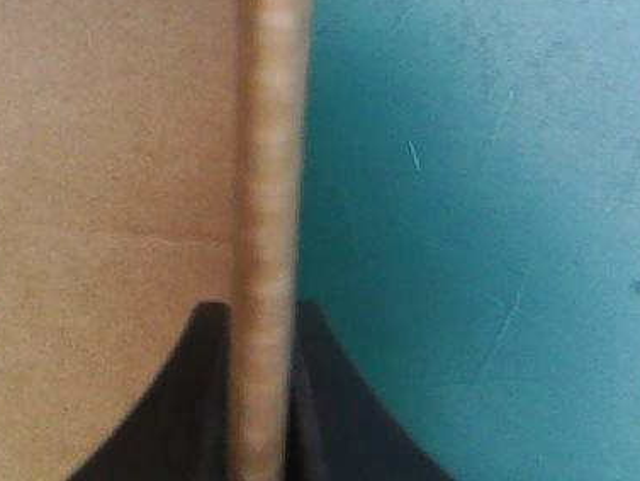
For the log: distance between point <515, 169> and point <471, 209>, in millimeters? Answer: 19 millimeters
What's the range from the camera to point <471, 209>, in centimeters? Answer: 27.1 centimeters
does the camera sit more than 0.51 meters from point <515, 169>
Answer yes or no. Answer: No
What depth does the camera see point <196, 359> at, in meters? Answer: 0.101 meters
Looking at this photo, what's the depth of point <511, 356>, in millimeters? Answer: 272 millimeters
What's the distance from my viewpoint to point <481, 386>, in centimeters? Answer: 27.5 centimeters
